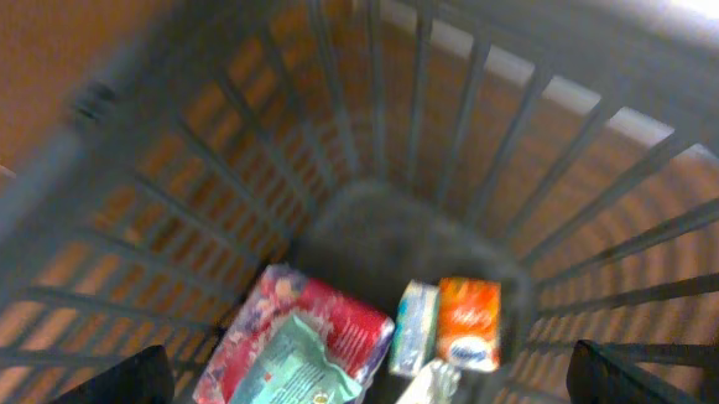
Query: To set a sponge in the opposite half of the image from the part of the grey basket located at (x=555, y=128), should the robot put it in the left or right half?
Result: Left
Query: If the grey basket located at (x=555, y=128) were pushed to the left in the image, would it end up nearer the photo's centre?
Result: Yes
